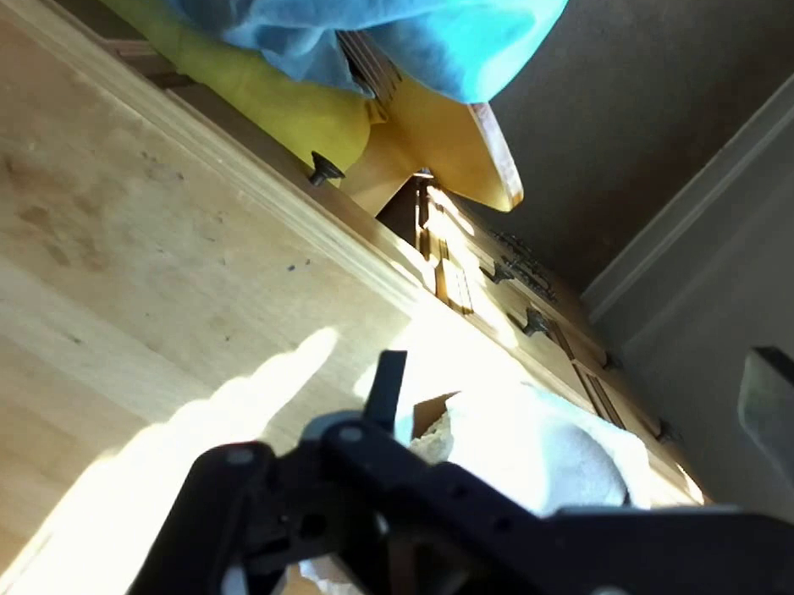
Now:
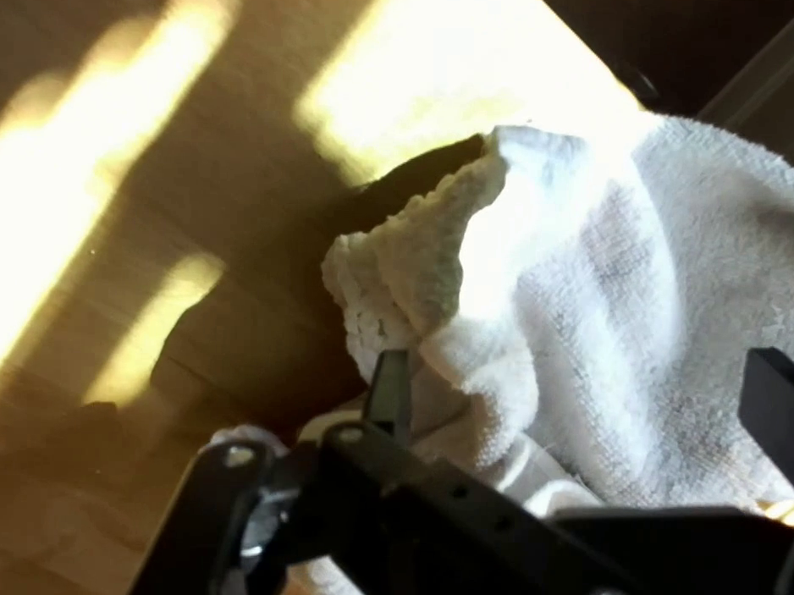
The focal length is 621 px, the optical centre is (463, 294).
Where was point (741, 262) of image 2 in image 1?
[573, 455]
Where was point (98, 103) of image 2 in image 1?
[262, 388]
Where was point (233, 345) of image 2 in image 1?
hidden
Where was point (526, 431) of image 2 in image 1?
hidden
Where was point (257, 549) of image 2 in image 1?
on the gripper
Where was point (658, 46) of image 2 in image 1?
[593, 196]
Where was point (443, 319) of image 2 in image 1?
hidden
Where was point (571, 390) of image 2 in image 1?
hidden
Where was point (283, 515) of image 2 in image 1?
on the gripper
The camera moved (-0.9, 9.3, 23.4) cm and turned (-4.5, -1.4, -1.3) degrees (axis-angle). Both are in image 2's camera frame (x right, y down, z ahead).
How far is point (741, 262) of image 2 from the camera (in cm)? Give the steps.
In image 1: (573, 455)
Lens distortion: small
Without the rotation = (573, 455) rotated by (4.5, 1.4, 1.3) degrees = (584, 407)
Shift in x = 584 - 741 = -157 px
Pixels from centre = 584 - 463 = 121 px
Depth = (focal length × move right - pixels from centre × move ahead) / shift = (621 × (-0.9) - 121 × 23.4) / (-157) = (-558.9 - 2831.4) / (-157) = -3390.3 / (-157) = 21.6 cm
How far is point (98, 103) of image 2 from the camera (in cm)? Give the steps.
In image 1: (262, 388)
Lens distortion: small
Without the rotation = (262, 388) rotated by (4.5, 1.4, 1.3) degrees = (279, 334)
Shift in y = 334 - 103 = 231 px
Pixels from centre = 334 - 294 = 40 px
Depth = (focal length × move down - pixels from centre × move ahead) / shift = (621 × 9.3 - 40 × 23.4) / 231 = (5775.3 - 936) / 231 = 4839.3 / 231 = 20.9 cm
